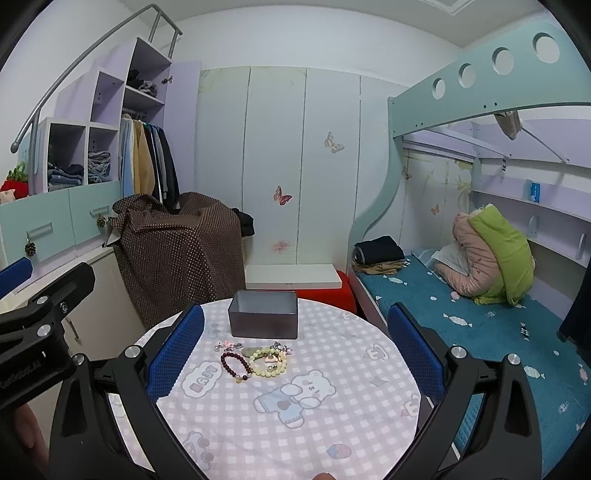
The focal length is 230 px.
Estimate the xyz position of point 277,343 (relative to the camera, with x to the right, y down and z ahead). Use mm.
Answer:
(-36, 211, 432)

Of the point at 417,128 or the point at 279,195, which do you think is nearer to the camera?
the point at 417,128

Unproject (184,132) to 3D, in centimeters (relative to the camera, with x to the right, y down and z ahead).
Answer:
(-75.2, -73.5, 129.6)

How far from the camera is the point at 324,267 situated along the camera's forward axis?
1612 millimetres

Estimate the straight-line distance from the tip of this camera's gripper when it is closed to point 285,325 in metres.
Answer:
0.338

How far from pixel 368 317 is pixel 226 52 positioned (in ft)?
6.630

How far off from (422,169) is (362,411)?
169.7 centimetres

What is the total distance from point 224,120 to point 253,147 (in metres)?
0.285

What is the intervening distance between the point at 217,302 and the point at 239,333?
162mm

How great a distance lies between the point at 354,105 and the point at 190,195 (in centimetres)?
126.3

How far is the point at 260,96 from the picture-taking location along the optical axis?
1321 millimetres

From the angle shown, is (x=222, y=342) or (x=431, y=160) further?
(x=431, y=160)

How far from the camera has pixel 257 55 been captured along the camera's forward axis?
122.1 cm

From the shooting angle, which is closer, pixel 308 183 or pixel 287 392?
pixel 287 392

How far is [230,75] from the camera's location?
4.109ft

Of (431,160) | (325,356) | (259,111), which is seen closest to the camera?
(325,356)

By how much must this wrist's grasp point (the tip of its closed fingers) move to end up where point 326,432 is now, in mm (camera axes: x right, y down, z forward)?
(43, 233, 104)

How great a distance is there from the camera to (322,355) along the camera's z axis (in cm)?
40.2

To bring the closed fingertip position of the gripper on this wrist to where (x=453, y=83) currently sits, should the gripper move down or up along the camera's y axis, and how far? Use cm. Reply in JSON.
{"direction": "up", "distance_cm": 73.6}

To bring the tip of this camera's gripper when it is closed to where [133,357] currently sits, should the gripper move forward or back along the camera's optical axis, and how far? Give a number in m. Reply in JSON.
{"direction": "back", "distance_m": 0.071}

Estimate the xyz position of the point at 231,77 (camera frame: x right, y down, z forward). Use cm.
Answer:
(-44.7, -114.3, 125.9)

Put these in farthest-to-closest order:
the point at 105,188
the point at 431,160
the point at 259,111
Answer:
the point at 431,160, the point at 259,111, the point at 105,188

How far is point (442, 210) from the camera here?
157.5 centimetres

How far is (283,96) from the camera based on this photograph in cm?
132.9

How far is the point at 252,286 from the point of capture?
136.0 centimetres

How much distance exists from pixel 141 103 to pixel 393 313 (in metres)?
1.688

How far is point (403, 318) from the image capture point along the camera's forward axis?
8.9 cm
